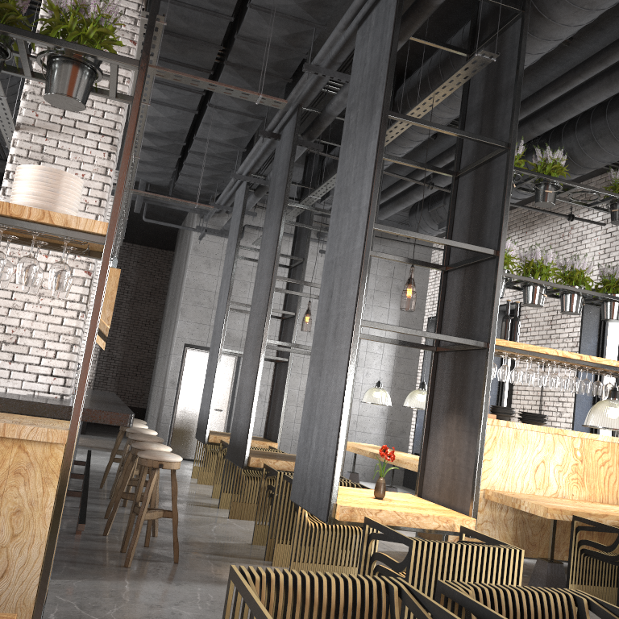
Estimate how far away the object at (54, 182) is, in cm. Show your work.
Edge pixels: (14, 178), (82, 181)
Real span: about 35.6 cm
Span in the image = sqrt((82 - 14)^2 + (181 - 178)^2) = 68 px
Focal length: about 710 px
Depth = focal length * real span / span in the image = 710 * 35.6 / 68 = 371.7 cm
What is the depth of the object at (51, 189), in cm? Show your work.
Edge pixels: (11, 189), (82, 189)
Real span: about 36.2 cm
Span in the image = 82 - 11 = 71 px
Depth = focal length * real span / span in the image = 710 * 36.2 / 71 = 362.0 cm
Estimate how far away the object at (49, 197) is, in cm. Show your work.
Edge pixels: (9, 198), (81, 199)
Real span: about 36.6 cm
Span in the image = sqrt((81 - 9)^2 + (199 - 198)^2) = 72 px
Depth = focal length * real span / span in the image = 710 * 36.6 / 72 = 360.9 cm
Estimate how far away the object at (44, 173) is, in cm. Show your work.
Edge pixels: (15, 173), (82, 179)
Real span: about 34.9 cm
Span in the image = sqrt((82 - 15)^2 + (179 - 173)^2) = 67 px
Depth = focal length * real span / span in the image = 710 * 34.9 / 67 = 369.8 cm
